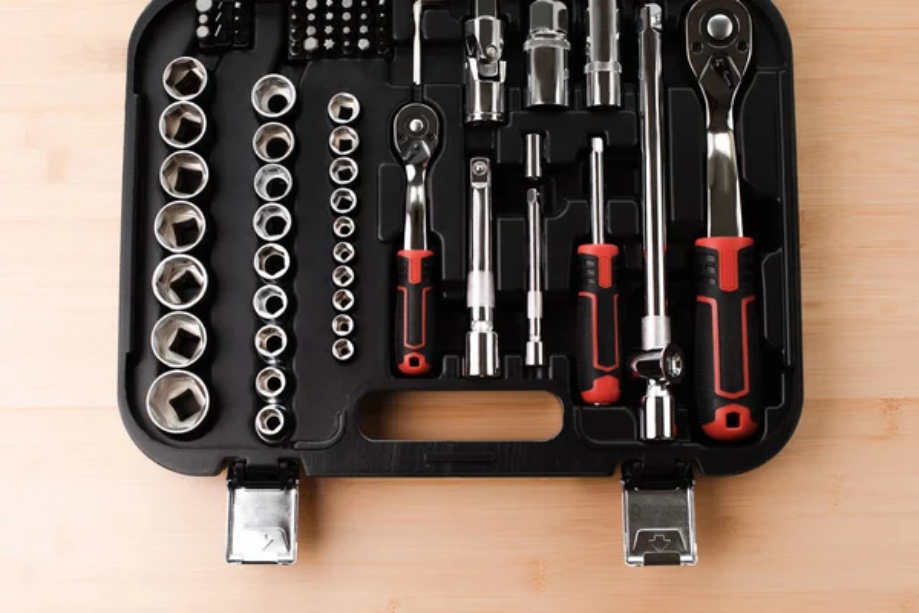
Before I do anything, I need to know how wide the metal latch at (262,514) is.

0.036 m

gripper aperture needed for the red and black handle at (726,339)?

0.033 m

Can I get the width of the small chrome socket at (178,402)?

0.035 m

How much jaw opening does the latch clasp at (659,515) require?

0.038 m

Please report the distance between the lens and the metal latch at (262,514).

0.718 m

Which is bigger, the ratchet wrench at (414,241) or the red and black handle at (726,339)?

the ratchet wrench

